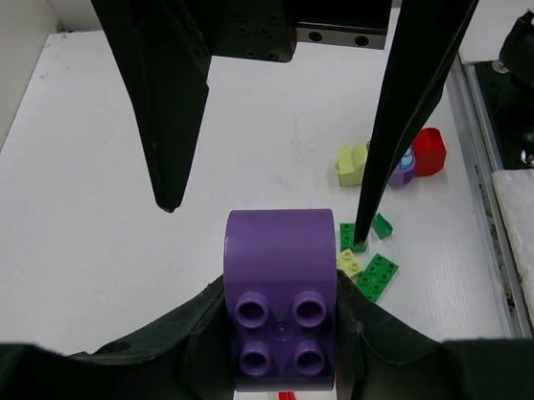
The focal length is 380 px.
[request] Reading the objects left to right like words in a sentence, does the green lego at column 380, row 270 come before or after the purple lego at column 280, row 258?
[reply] After
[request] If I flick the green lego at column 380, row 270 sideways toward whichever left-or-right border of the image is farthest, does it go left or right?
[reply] Left
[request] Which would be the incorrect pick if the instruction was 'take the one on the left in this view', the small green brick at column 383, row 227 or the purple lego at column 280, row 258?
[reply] The small green brick
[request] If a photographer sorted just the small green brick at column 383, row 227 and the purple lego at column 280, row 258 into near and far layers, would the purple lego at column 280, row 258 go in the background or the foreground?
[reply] The foreground
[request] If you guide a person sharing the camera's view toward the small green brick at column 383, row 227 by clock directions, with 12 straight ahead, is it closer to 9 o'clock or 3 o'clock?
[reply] 3 o'clock
